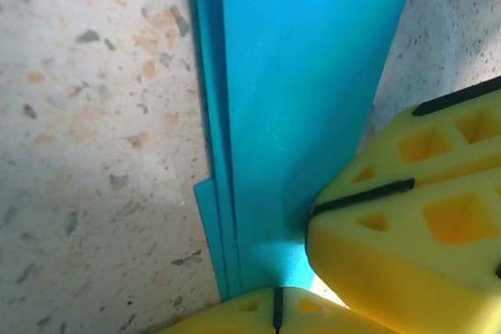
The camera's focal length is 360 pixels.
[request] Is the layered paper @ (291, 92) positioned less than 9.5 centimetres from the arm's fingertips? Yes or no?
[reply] Yes
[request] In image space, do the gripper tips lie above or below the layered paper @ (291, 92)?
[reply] Below
